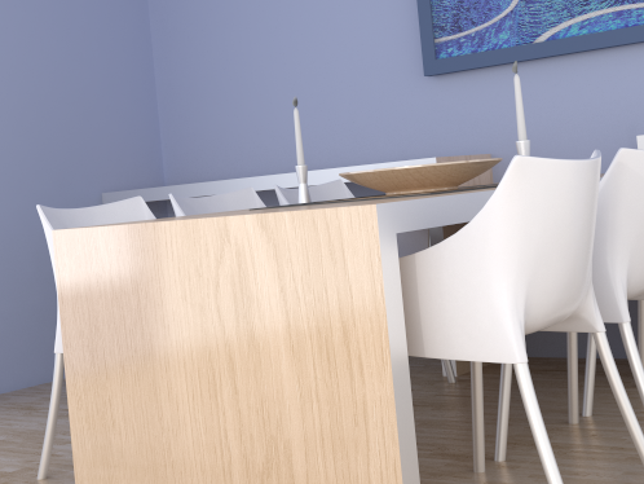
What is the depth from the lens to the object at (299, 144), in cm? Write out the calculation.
Opposite edges: (294, 99), (305, 203)
True size parallel to the image plane ≈ 33.7 cm
Size in the image = √((305 − 294)² + (203 − 99)²) = 105 px
Focal length ≈ 1150 px
Distance = focal length × true size / size in the image = 1150 × 33.7 / 105 = 369.1 cm
